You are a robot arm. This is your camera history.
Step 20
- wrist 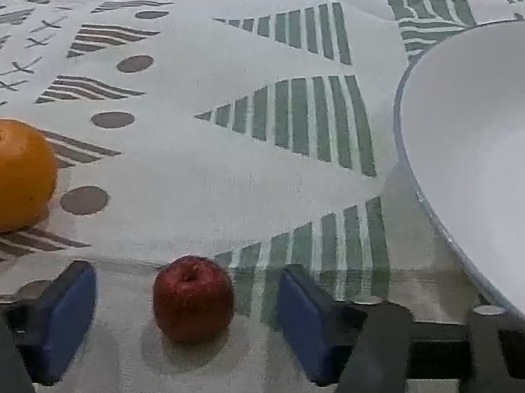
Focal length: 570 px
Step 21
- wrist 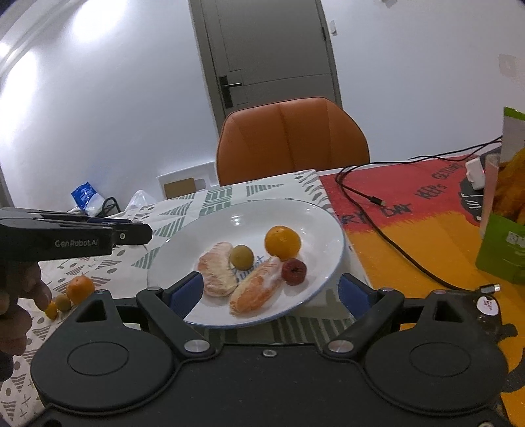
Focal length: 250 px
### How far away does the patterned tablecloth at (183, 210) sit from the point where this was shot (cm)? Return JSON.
{"result_cm": 45.5}

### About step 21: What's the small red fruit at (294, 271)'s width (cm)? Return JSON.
{"result_cm": 2.3}

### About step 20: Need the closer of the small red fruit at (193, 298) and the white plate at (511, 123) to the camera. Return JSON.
{"result": "small red fruit"}

